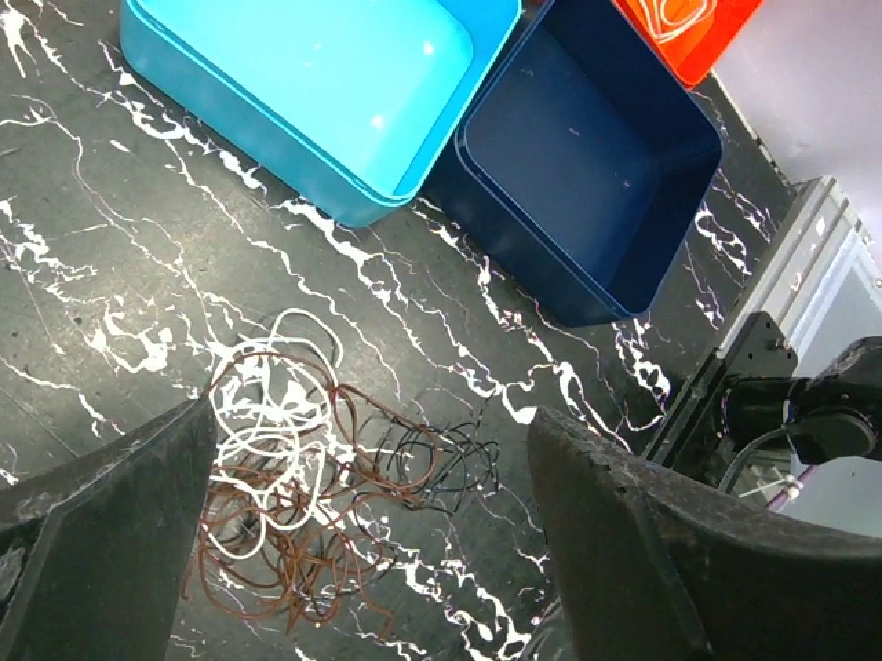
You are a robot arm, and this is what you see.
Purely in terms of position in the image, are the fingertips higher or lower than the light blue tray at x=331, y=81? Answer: The fingertips are lower in the image.
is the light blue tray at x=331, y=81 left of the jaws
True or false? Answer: true
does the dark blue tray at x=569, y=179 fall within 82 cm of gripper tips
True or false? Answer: true
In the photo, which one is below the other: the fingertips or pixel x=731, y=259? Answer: In the photo, the fingertips are below pixel x=731, y=259.
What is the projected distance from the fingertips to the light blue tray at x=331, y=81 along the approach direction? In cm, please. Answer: 28.8 cm more.
